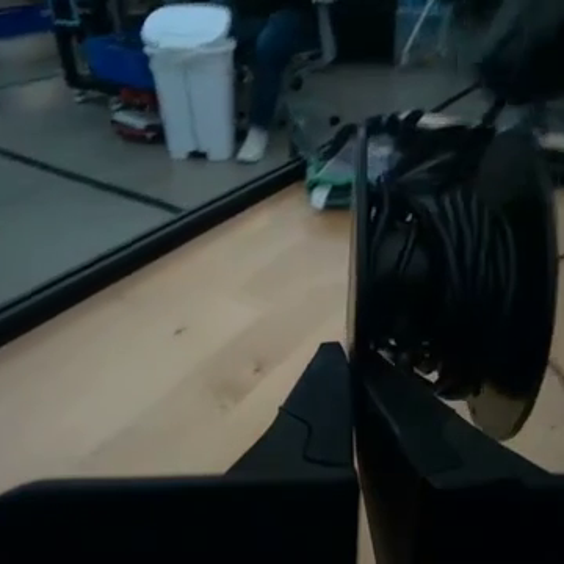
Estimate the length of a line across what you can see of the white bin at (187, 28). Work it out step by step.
True size ≈ 39.7 cm
Opposite edges: (155, 82), (232, 82)
Apparent size = 232 − 155 = 77 px
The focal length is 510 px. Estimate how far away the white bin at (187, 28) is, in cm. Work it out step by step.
Depth = focal length × true size / apparent size = 510 × 39.7 / 77 = 262.9 cm
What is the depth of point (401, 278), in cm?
11.5
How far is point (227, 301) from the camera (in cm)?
38.4
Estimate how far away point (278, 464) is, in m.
0.06
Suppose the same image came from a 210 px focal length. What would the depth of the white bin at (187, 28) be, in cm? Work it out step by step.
Depth = focal length × true size / apparent size = 210 × 39.7 / 77 = 108.3 cm
